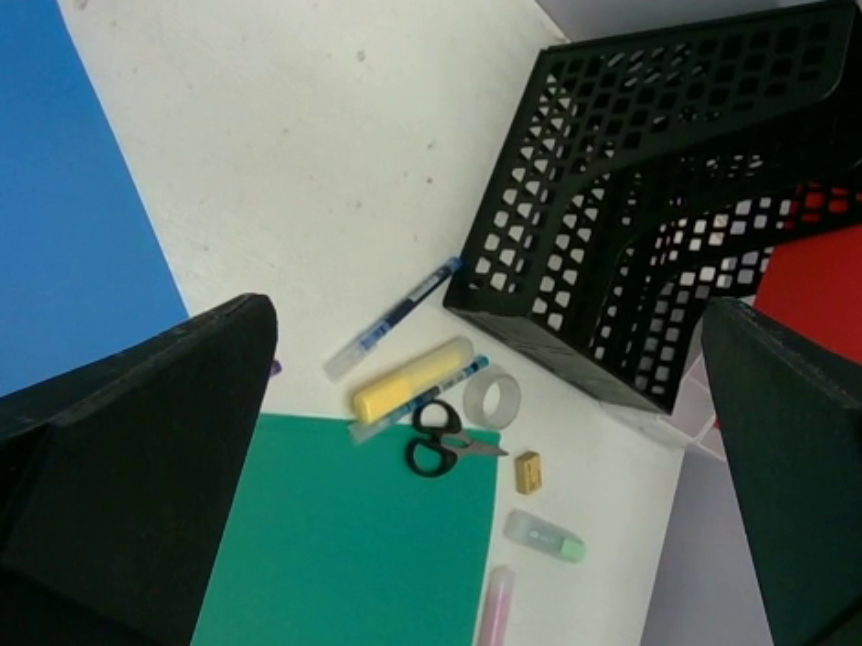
Tell me the along-axis distance from the gripper's tips to the yellow highlighter.
A) 10.8 centimetres
B) 25.4 centimetres
C) 16.6 centimetres
D) 38.9 centimetres
Answer: C)
How big is the sideways gap from the hand to the green folder at pixel (350, 559), and which way?
A) right by 11.1 centimetres
B) left by 11.1 centimetres
Answer: B)
I need the distance from the fingertips to the blue folder at pixel (48, 277).
A) 30.7 centimetres
B) 13.9 centimetres
Answer: A)
how far left-right is the yellow highlighter relative to the hand
A) left by 7.4 centimetres
B) right by 7.4 centimetres
Answer: A)
if the hand moves 9 centimetres straight ahead, does it still fall short of the green folder at pixel (350, 559)
A) Yes
B) No
Answer: B)
